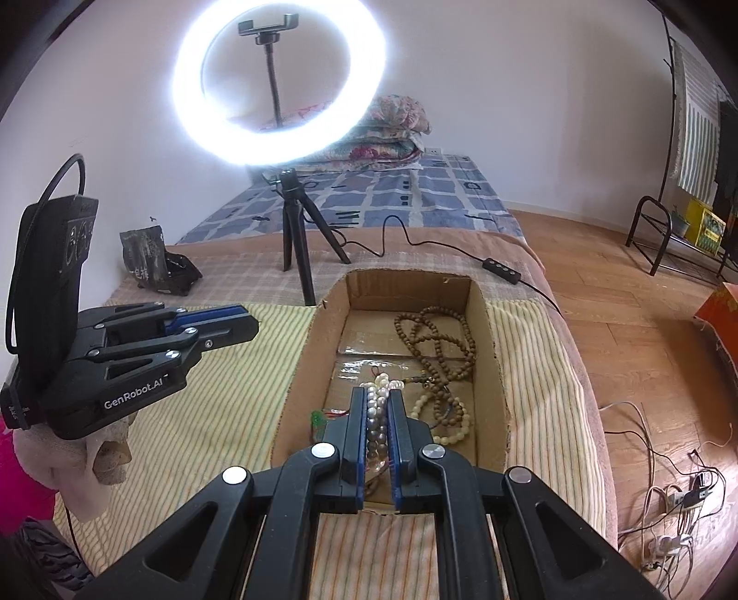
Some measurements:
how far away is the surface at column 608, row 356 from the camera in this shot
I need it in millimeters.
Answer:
Approx. 667mm
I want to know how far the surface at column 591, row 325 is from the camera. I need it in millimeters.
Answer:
Approx. 770mm
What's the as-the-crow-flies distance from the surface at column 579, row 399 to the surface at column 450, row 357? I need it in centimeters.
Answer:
Approx. 16.5cm
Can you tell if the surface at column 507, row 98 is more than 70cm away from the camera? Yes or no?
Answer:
Yes
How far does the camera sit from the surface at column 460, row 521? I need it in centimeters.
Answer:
Approx. 4.9cm
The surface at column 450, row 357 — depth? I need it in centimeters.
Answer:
Approx. 31.0cm
